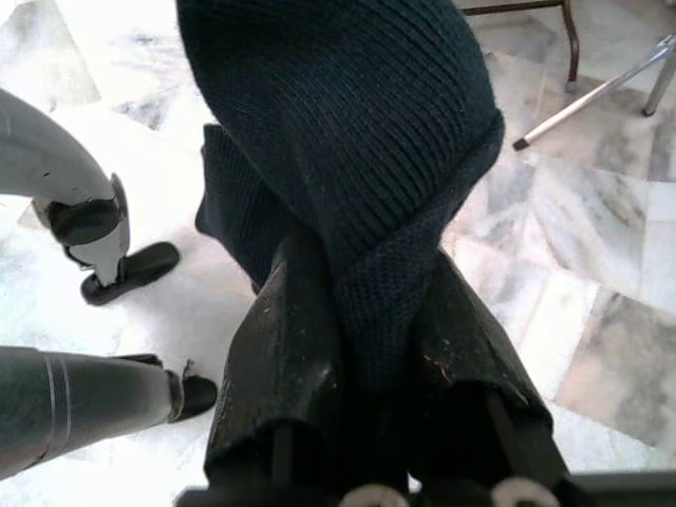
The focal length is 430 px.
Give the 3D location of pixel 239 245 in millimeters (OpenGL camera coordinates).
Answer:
(-27, 1, -111)

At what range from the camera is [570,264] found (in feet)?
3.10

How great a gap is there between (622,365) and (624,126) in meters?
0.60

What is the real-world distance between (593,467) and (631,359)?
0.24 meters

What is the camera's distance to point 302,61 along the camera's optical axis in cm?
6.6

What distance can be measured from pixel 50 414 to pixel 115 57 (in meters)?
0.93

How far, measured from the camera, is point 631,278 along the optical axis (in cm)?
95.1

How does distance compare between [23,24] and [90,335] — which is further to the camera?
[23,24]

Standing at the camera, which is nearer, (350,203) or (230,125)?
(350,203)

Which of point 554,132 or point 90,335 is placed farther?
point 554,132

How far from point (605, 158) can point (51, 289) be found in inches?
49.53

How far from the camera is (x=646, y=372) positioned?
89.1 cm

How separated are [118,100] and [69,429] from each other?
2.709ft

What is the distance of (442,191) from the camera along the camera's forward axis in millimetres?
60

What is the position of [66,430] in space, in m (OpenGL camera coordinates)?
(-0.205, -0.136, -0.314)

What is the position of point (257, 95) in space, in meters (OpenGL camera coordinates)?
(-0.015, 0.027, -0.074)

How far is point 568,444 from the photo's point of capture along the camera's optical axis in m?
0.83

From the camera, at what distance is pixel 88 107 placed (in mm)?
926

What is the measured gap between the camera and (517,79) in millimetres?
1084

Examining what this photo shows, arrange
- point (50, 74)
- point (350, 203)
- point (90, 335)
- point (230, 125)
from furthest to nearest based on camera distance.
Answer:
point (50, 74), point (90, 335), point (230, 125), point (350, 203)

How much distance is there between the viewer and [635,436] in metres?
0.85

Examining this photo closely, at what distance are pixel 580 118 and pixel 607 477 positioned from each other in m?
1.21

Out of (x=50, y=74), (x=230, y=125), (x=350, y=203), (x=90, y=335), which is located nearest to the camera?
(x=350, y=203)
